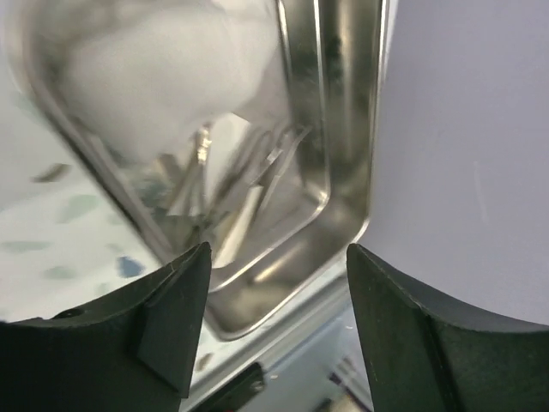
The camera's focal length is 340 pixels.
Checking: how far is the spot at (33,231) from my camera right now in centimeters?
It's roughly 15.9 cm from the lens.
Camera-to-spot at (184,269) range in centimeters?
It's roughly 11.2 cm from the lens.
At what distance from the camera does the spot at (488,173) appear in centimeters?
About 27.9 cm.
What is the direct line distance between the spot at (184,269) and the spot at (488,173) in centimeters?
Roughly 27.0 cm in a straight line.
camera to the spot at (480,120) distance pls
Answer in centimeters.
I'd estimate 26.3 cm.
